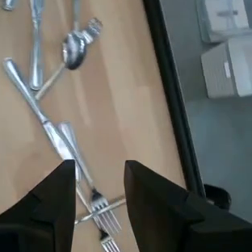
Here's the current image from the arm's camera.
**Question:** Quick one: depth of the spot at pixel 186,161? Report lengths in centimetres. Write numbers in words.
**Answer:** forty-nine centimetres

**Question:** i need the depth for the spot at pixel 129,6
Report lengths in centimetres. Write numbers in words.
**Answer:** forty-seven centimetres

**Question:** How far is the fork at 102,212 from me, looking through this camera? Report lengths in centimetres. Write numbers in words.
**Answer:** forty-three centimetres

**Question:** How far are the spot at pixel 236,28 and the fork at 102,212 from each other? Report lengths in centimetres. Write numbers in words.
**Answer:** one hundred sixty-two centimetres

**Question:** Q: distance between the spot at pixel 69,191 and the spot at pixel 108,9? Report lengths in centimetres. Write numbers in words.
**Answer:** forty-three centimetres

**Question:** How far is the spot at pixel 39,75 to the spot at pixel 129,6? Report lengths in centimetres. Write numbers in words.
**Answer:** twenty-one centimetres

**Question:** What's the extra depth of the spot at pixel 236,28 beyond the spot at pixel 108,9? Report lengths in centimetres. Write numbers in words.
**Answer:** one hundred twenty-six centimetres

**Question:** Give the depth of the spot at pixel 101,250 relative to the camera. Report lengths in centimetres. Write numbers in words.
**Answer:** forty-two centimetres

